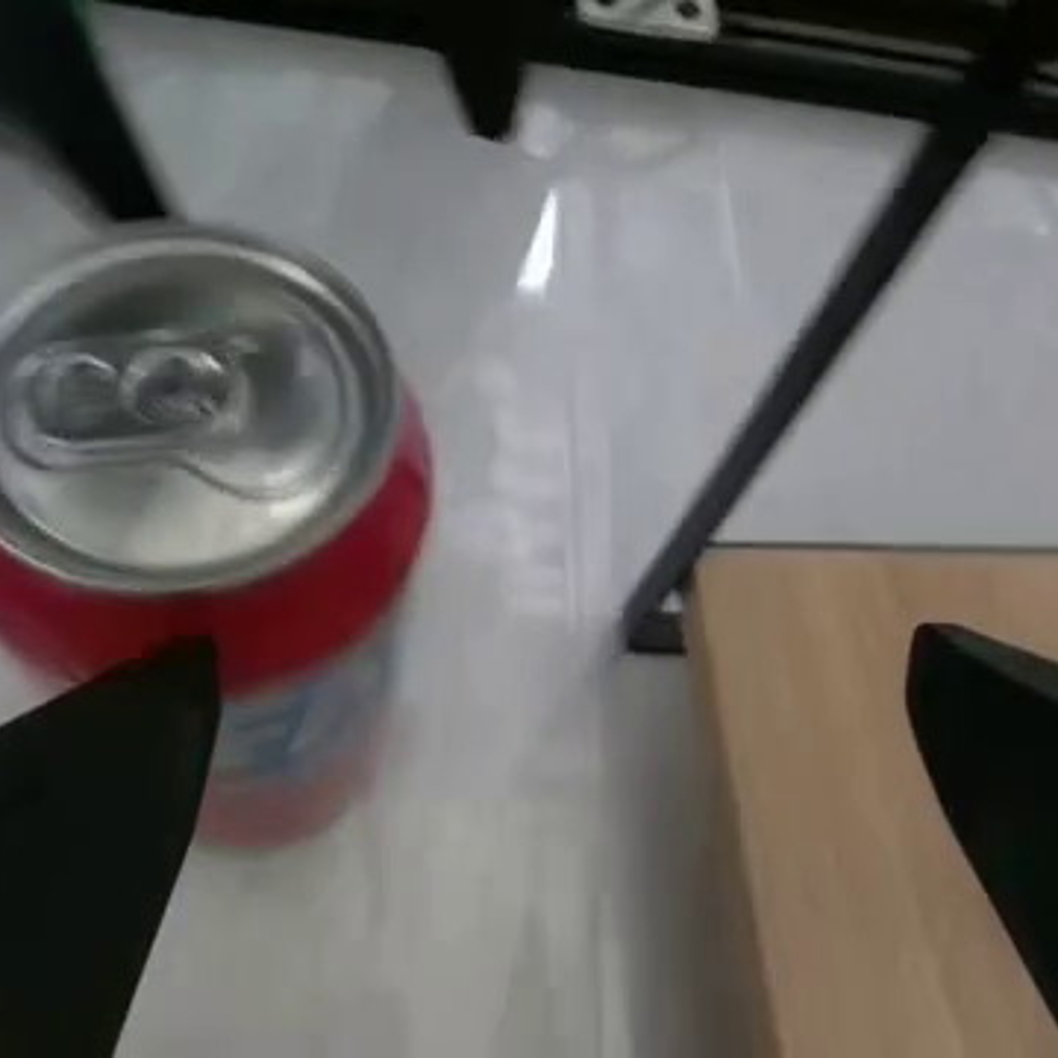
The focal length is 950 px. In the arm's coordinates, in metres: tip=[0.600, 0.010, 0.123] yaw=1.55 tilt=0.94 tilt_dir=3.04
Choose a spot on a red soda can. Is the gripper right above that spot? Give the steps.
Red soda can: at (186, 498)
Spot straight below the gripper: (462, 898)
Offset right in the image ≈ -0.043 m
Offset up in the image ≈ 0.016 m
Image right, in the arm's axes = (cos(yaw), sin(yaw)) = (cos(1.55), sin(1.55)) = (0.021, 1.000)
Image up, in the arm's axes = (-sin(yaw), cos(yaw)) = (-1.000, 0.021)
Move = offset right · image right + offset up · image up = -0.043 · (0.021, 1.000) + 0.016 · (-1.000, 0.021) = (-0.017, -0.043) m
New position = tip + move = (0.600, 0.010) + (-0.017, -0.043) = (0.583, -0.033) m
Length of the move = √((-0.017)² + (-0.043)²) = 0.046 m
Lined up (within 0.02 m)? 0.046 ≥ 0.02, so no
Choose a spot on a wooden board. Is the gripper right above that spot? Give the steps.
Wooden board: at (886, 959)
Spot straight below the gripper: (462, 898)
Offset right in the image ≈ 0.070 m
Offset up in the image ≈ -0.018 m
Image right, in the arm's axes = (cos(yaw), sin(yaw)) = (cos(1.55), sin(1.55)) = (0.021, 1.000)
Image up, in the arm's axes = (-sin(yaw), cos(yaw)) = (-1.000, 0.021)
Move = offset right · image right + offset up · image up = 0.070 · (0.021, 1.000) + (-0.018) · (-1.000, 0.021) = (0.019, 0.070) m
New position = tip + move = (0.600, 0.010) + (0.019, 0.070) = (0.619, 0.080) m
Length of the move = √(0.019² + 0.070²) = 0.073 m
Lined up (within 0.02 m)? 0.073 ≥ 0.02, so no
